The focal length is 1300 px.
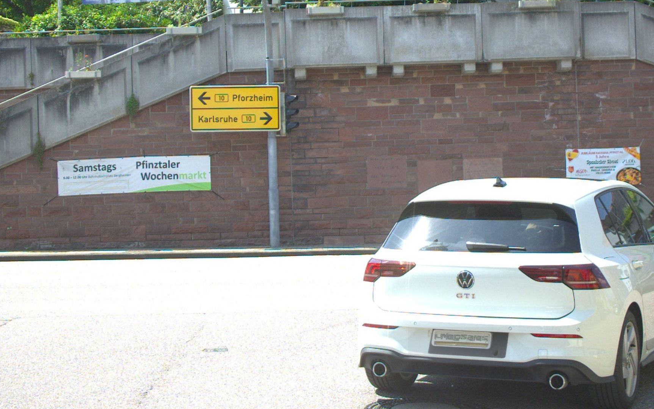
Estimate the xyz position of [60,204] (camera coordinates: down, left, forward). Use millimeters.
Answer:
(-9, 6101, 29608)

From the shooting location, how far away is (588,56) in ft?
94.7

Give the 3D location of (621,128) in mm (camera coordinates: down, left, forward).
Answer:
(-1724, -6694, 29540)

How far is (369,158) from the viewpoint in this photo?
96.9 ft

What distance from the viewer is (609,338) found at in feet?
25.0

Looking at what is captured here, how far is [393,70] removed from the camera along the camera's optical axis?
96.9 ft

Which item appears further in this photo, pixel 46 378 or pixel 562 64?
pixel 562 64

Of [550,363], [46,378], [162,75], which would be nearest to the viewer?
[550,363]

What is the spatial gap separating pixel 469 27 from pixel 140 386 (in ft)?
68.5

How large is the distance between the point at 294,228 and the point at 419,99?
160 inches

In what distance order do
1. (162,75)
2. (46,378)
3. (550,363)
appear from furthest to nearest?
1. (162,75)
2. (46,378)
3. (550,363)

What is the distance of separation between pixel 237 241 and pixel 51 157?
462 cm

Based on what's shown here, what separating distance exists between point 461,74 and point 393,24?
6.54 feet

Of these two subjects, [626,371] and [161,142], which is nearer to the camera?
[626,371]

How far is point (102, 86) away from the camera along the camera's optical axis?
29.4m

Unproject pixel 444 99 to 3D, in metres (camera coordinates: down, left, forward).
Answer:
(-2.37, -2.66, 29.56)

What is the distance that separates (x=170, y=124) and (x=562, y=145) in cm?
889

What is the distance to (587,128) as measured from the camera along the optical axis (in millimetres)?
29547

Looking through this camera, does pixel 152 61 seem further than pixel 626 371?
Yes

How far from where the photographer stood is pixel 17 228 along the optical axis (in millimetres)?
29613

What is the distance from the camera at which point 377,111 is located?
29543mm

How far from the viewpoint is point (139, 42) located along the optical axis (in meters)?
32.2

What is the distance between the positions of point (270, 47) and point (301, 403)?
21.3m
